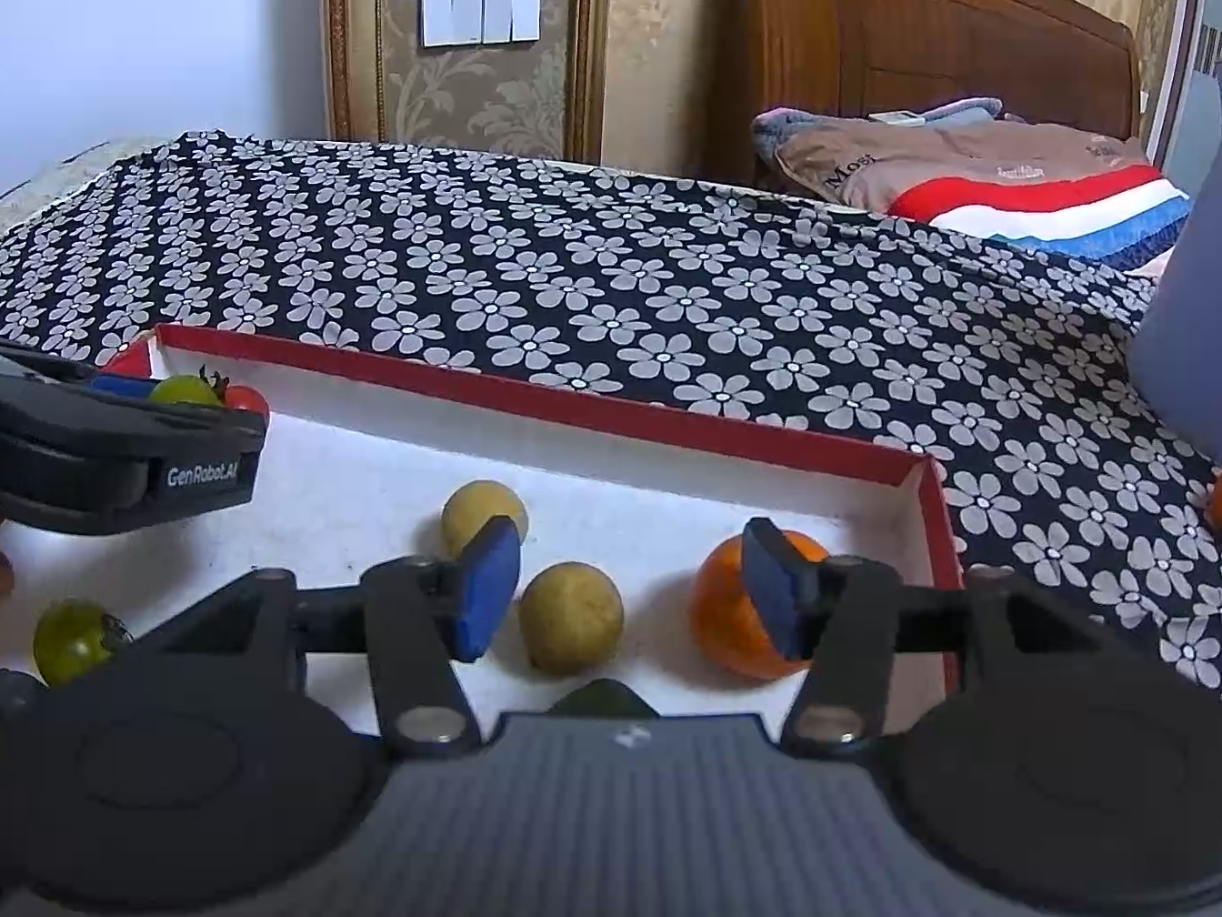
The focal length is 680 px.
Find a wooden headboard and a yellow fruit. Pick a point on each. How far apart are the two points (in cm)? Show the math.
Wooden headboard: pixel (845, 13), depth ≈ 106.9 cm
Yellow fruit: pixel (466, 501), depth ≈ 19.8 cm
Difference in the image plane ≈ 81.0 cm
Depth difference = 106.9 - 19.8 = 87.1 cm
Distance = √(difference in the image plane² + depth difference²) = √(81.0² + 87.1²) = 118.9 cm
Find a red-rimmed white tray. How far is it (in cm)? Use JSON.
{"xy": [633, 488], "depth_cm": 23.6}
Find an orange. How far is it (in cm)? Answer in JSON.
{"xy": [729, 632], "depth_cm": 16.7}
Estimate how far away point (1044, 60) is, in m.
1.403
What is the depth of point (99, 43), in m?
0.641
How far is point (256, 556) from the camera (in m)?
0.199
